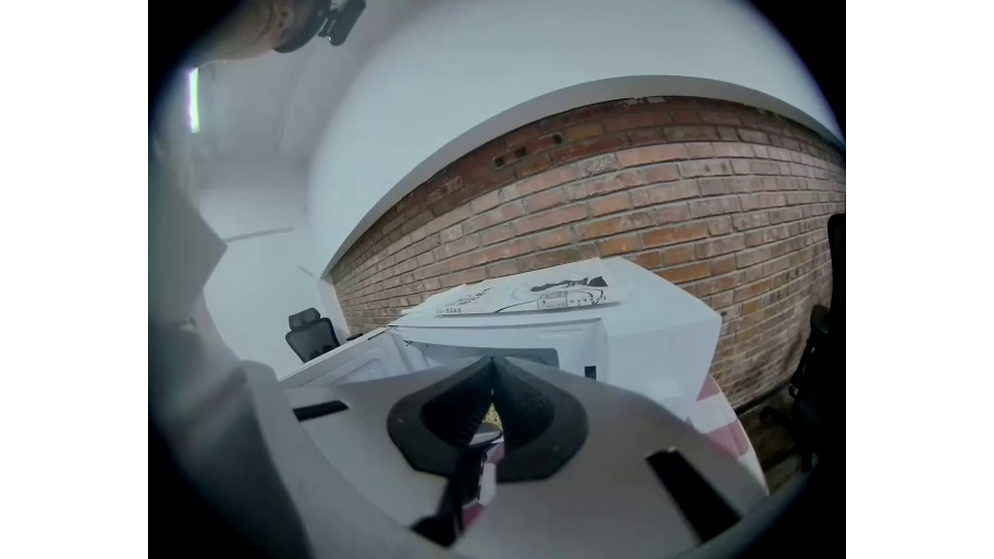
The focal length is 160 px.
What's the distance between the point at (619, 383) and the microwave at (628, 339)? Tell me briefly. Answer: Somewhere around 0.044 metres.
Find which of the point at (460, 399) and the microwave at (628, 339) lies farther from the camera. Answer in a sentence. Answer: My answer is the microwave at (628, 339).
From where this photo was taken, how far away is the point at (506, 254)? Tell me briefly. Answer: Somewhere near 0.537 metres.
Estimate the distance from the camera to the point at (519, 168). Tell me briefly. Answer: 0.452 metres or so.
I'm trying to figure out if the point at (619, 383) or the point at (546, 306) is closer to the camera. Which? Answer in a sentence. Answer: The point at (619, 383) is closest.
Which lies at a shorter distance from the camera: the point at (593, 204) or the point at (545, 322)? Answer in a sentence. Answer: The point at (545, 322) is closer to the camera.
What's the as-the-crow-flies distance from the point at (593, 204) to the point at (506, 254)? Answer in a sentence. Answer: I get 0.302 metres.
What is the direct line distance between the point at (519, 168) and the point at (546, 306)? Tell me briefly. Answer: About 0.467 metres apart.
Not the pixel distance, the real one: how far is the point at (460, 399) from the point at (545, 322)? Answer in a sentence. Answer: The distance is about 0.102 metres.
